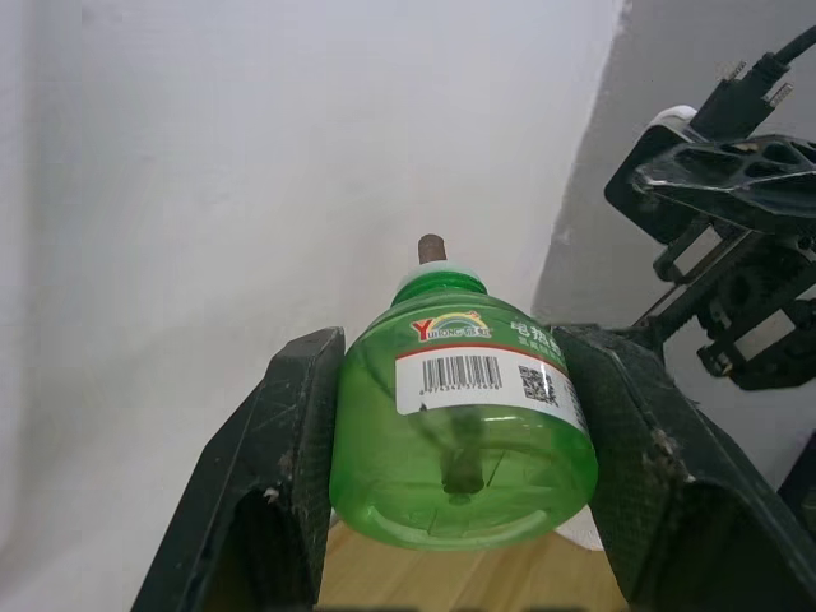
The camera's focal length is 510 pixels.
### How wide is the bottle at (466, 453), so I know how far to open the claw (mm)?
44 millimeters

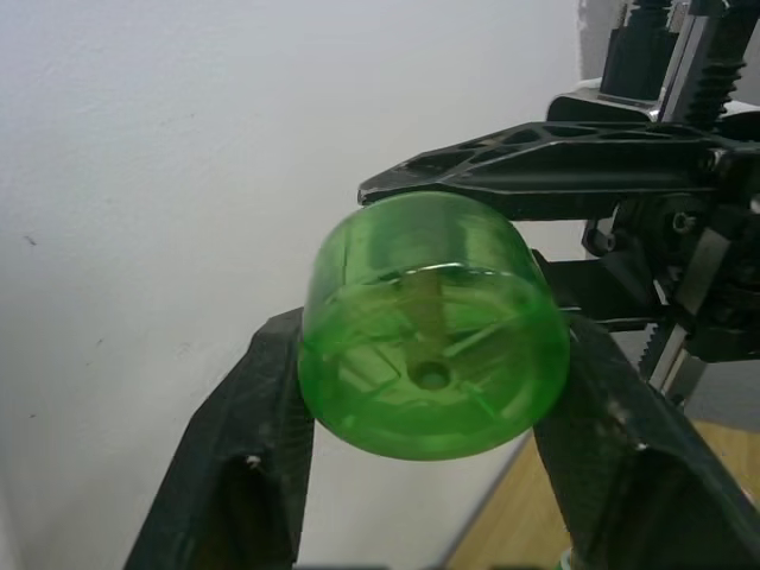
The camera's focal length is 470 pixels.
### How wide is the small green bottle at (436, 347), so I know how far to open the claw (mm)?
37 millimeters

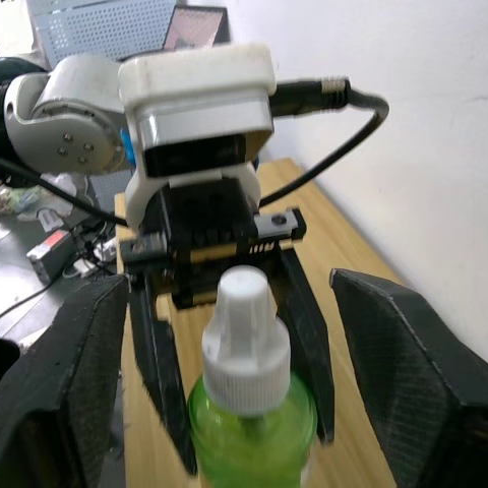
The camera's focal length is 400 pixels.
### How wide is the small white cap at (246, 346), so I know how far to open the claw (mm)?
24 millimeters

